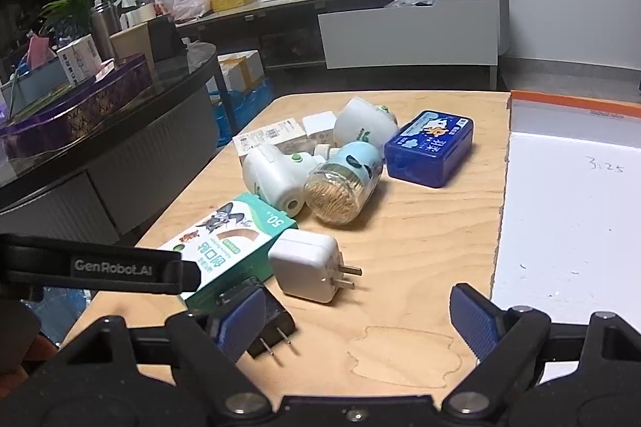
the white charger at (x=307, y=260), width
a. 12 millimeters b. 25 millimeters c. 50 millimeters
c
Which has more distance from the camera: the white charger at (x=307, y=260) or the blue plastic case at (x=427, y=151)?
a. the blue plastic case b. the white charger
a
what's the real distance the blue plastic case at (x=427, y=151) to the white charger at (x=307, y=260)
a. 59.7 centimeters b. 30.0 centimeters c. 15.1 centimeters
c
